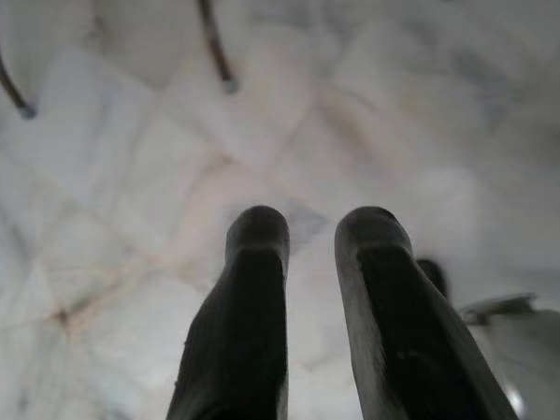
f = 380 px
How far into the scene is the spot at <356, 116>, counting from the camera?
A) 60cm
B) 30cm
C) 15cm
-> A
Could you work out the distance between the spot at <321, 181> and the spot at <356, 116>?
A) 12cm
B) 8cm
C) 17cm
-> A
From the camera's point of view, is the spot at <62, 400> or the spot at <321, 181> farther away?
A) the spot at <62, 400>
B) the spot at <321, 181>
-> A
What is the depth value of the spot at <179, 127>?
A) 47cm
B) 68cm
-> B
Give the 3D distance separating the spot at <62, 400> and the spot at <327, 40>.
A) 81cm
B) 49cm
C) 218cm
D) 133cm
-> A
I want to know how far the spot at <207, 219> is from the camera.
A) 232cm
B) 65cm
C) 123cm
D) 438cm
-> B
